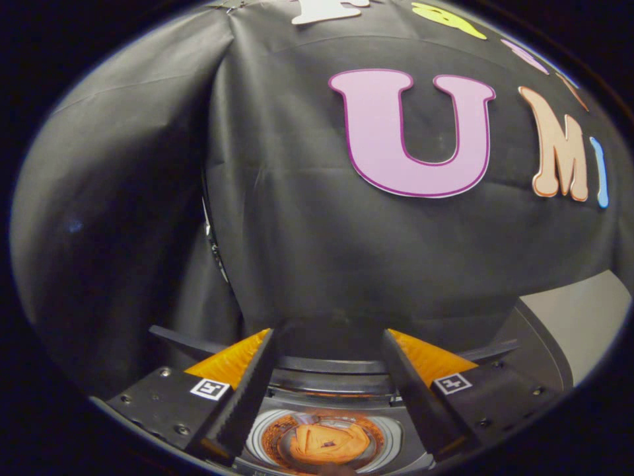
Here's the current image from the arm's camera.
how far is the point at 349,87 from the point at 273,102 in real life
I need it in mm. Looks like 143 mm.
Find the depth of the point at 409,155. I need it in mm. Roughly 326 mm.
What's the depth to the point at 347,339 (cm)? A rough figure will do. 50 cm, roughly.
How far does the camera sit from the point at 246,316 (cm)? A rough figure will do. I'd say 40 cm.
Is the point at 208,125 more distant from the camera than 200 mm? Yes.
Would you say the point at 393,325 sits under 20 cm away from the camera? No.
